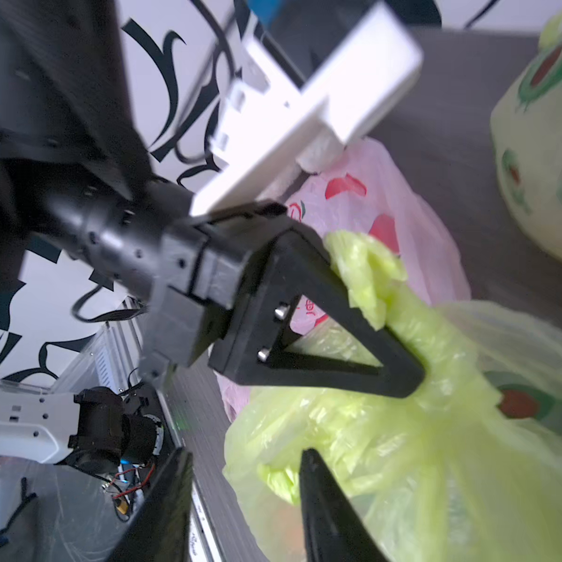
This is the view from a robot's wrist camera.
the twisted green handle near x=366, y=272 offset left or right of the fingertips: right 1.5 inches
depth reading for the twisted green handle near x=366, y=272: 4.3 inches
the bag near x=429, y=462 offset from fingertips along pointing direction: 0.9 inches
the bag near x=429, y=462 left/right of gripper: right
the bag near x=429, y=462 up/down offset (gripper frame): down 1.2 inches
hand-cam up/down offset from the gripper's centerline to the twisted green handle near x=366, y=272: up 1.6 inches
